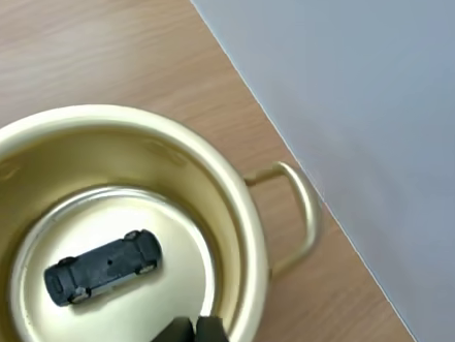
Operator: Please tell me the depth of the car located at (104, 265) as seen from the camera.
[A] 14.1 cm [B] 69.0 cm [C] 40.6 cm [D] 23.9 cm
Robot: D
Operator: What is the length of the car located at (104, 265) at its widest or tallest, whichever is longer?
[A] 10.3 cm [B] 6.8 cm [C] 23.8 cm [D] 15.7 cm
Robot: B
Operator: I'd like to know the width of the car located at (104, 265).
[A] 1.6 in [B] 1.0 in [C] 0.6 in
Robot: B
